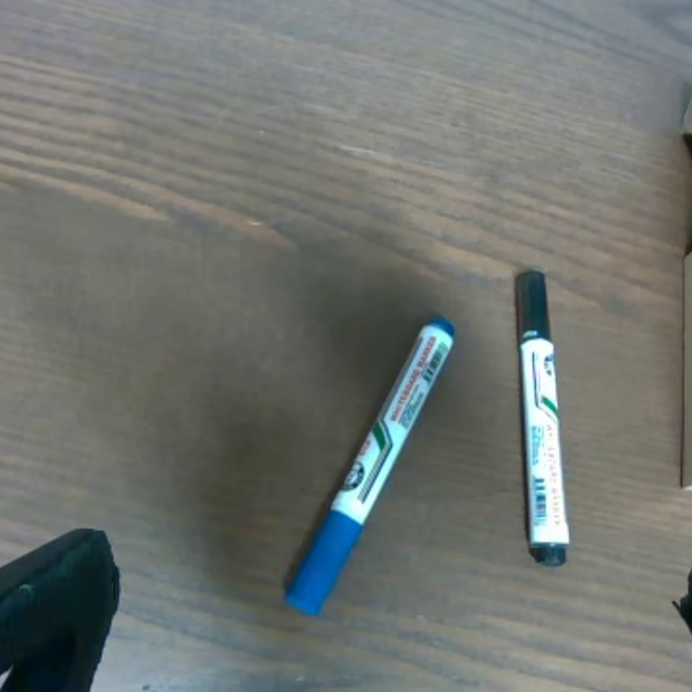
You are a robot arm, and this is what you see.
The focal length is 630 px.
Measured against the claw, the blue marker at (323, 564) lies left.
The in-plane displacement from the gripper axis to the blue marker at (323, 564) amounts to 2.8 centimeters to the left and 11.0 centimeters down.
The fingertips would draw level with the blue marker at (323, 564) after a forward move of 11.0 centimeters.
